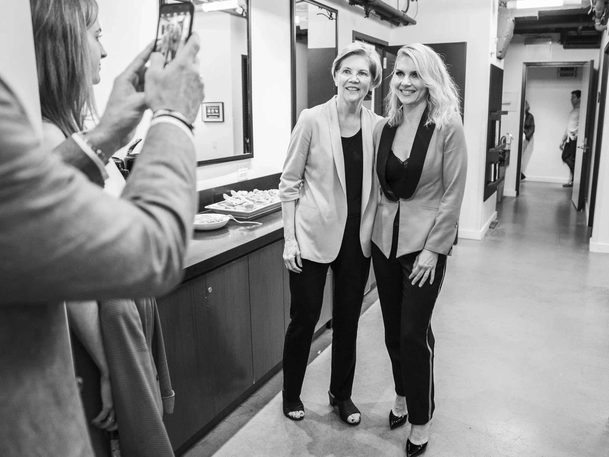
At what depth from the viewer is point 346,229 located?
2.44 metres

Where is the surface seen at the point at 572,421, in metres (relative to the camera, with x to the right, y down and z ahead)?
(1.34, 0.96, 2.66)

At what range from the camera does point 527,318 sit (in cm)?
402

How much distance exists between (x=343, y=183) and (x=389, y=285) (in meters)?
0.50

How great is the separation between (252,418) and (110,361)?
1.48m

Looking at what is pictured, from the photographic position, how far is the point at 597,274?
511 cm

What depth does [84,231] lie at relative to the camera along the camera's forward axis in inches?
21.6

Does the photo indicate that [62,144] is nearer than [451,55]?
Yes

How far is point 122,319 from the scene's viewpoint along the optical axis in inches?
53.2

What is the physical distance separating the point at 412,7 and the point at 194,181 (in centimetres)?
621

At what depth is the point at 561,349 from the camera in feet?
11.4

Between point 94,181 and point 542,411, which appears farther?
point 542,411

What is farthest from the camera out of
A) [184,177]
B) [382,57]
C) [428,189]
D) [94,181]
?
[382,57]

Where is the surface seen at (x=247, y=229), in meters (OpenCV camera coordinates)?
(-0.30, 0.01, 2.83)

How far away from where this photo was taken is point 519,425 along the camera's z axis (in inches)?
103

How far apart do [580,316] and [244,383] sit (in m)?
2.74

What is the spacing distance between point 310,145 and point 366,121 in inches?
11.4

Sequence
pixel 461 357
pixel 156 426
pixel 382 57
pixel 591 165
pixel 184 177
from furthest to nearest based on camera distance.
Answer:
1. pixel 591 165
2. pixel 382 57
3. pixel 461 357
4. pixel 156 426
5. pixel 184 177

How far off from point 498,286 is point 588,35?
6.56 m

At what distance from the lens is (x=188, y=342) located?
89.3 inches

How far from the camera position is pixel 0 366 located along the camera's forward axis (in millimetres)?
620

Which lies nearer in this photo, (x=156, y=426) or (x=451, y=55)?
(x=156, y=426)

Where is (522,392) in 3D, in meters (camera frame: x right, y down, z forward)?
(1.20, 0.90, 2.94)
